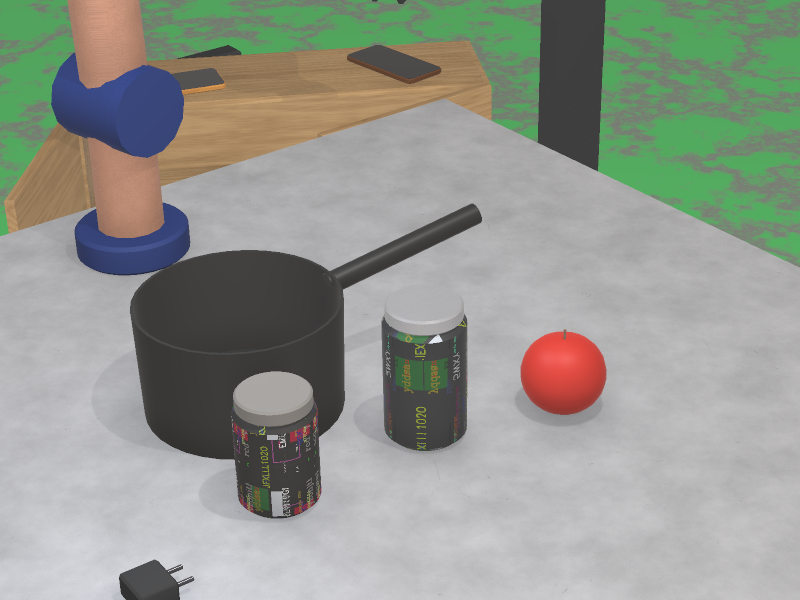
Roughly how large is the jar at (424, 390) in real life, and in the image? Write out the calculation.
True size ≈ 15.3 cm
Endpoints: (424, 284), (424, 450)
Apparent size = 450 - 284 = 166 px
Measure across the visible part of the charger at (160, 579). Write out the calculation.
True size ≈ 6.0 cm
Endpoints: (119, 579), (193, 579)
Apparent size = 193 - 119 = 74 px
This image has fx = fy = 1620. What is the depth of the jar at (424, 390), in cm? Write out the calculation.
Distance = focal length * true size / apparent size = 1620 * 15.3 / 166 = 149.3 cm
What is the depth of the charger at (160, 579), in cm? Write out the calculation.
Distance = focal length * true size / apparent size = 1620 * 6.0 / 74 = 131.4 cm
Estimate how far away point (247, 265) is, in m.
1.615
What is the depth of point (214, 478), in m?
1.470
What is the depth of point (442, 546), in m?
1.378
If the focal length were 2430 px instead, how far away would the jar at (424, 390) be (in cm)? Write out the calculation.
Distance = focal length * true size / apparent size = 2430 * 15.3 / 166 = 224.0 cm
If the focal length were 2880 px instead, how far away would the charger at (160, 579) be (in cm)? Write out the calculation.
Distance = focal length * true size / apparent size = 2880 * 6.0 / 74 = 233.5 cm
